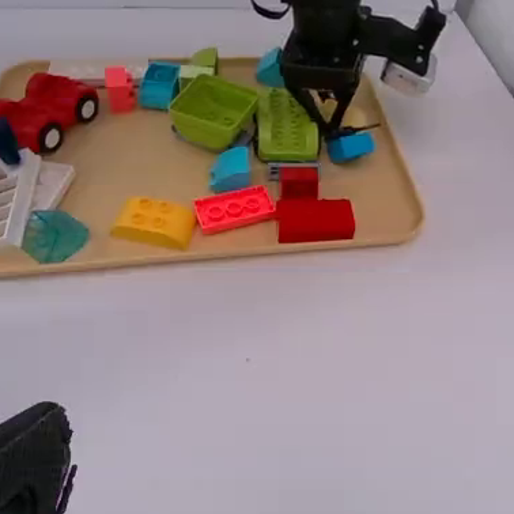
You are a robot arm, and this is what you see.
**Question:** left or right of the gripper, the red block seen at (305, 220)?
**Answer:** left

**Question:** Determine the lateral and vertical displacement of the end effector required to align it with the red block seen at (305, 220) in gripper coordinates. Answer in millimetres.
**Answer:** 18 mm to the left, then 109 mm down

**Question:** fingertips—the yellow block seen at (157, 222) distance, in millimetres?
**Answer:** 352 mm

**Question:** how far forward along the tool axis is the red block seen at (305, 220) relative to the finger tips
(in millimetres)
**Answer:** 331 mm

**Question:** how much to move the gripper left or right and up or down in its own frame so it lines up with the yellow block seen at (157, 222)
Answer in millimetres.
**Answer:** 133 mm to the left, then 101 mm down

